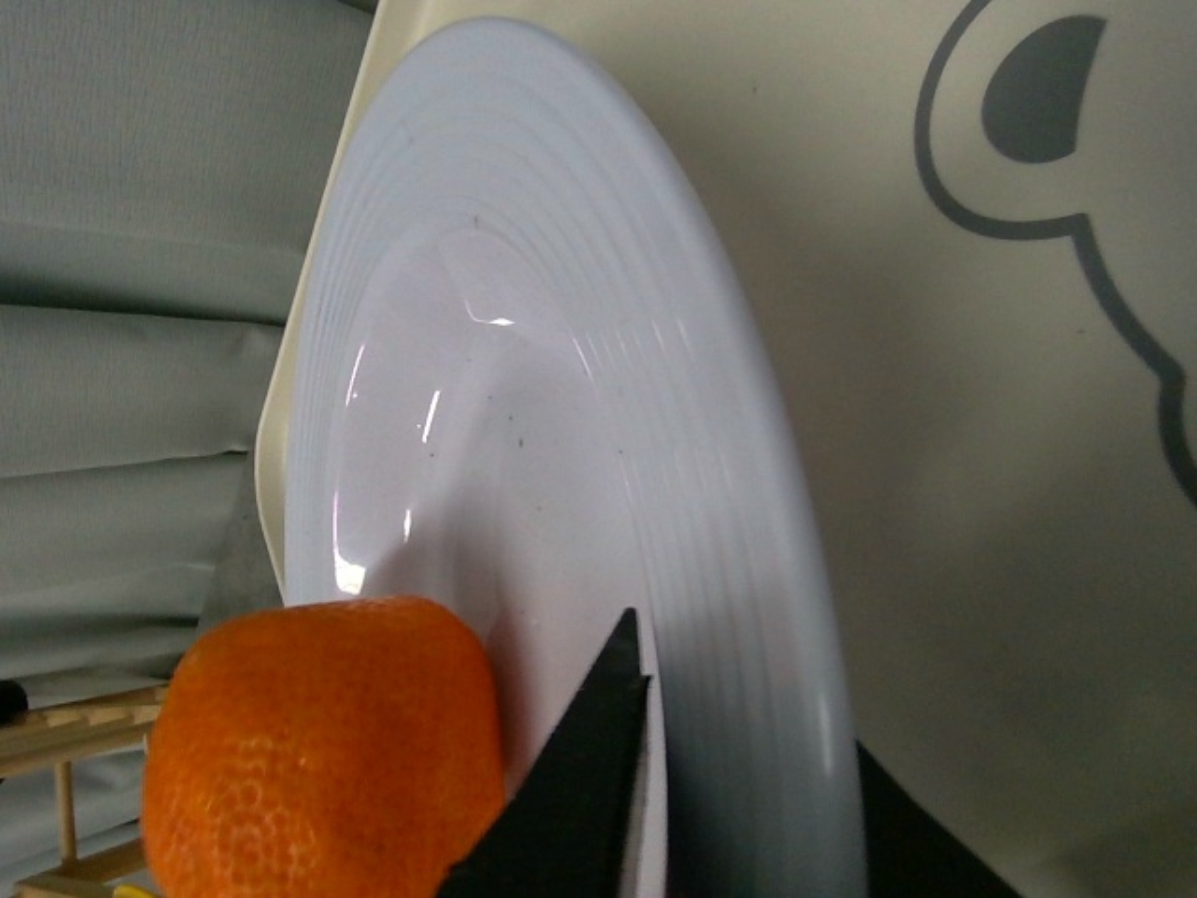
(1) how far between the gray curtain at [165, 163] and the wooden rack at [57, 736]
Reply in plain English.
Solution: They're about 30.5cm apart.
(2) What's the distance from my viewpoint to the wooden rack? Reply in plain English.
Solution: Maybe 37.5cm.
